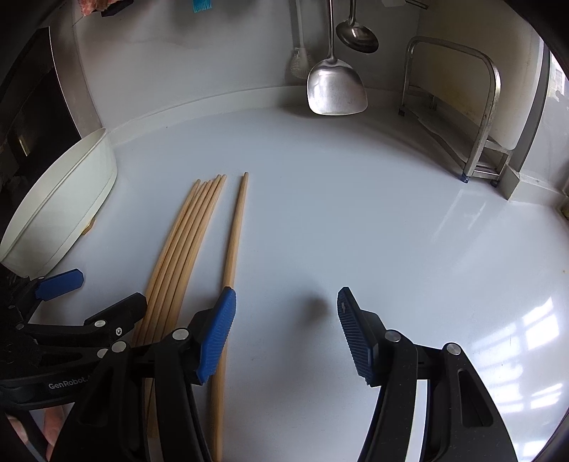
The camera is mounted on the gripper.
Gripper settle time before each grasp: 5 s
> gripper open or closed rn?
The gripper is open.
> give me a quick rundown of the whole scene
A light, glossy countertop has several thin wooden sticks that look like chopsticks, most bunched together and one set apart. Metal cooking utensils hang at the back, with a metal rack on the right and a pale basin on the left. Black gripper fingers with blue parts show in the foreground.
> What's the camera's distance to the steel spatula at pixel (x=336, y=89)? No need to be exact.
10 in
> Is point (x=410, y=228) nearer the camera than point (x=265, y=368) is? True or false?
False
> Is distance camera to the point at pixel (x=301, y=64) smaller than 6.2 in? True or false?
False
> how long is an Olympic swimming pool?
An Olympic swimming pool is 50 metres long.
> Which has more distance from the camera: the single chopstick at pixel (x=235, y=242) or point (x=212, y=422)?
The single chopstick at pixel (x=235, y=242)
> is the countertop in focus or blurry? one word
Focused
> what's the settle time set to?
The settle time is 5 s.
